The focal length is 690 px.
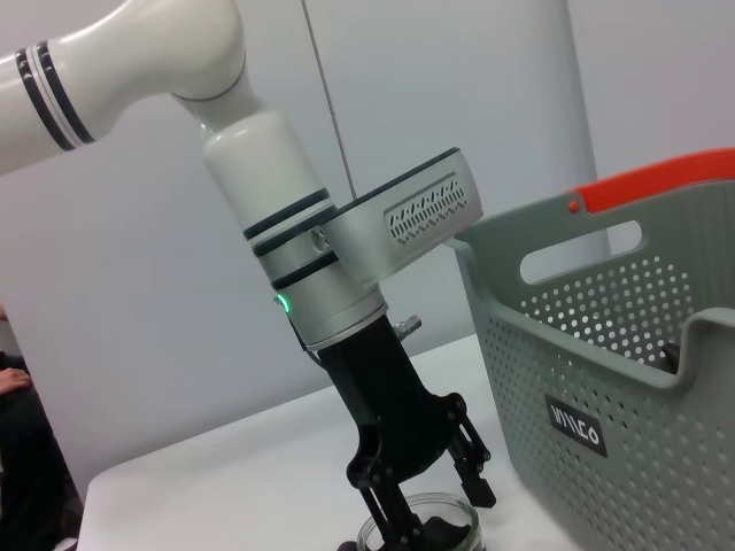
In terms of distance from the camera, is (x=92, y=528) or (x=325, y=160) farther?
(x=325, y=160)

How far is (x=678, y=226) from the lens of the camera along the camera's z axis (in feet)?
1.934

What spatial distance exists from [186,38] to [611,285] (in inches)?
15.43

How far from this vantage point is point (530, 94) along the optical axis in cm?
85.8

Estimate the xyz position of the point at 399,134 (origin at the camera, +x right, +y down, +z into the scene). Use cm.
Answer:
(2.9, -17.0, 82.8)

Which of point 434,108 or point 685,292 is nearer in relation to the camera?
point 685,292

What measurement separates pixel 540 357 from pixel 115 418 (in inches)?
22.18

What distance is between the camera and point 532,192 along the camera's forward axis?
885mm

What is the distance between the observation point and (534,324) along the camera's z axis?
39.7cm

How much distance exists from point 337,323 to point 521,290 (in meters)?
0.211

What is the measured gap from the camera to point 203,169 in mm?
777

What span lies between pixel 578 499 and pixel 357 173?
0.497 m

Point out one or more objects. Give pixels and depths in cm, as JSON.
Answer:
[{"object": "cup", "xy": [474, 533], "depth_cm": 44.5}]

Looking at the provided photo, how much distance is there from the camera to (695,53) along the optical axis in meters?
0.667

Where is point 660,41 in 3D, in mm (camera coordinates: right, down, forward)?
(287, -237, 705)

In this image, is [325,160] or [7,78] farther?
[325,160]

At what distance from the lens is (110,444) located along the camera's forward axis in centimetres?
79.7

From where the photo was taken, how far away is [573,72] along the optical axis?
86.4 centimetres
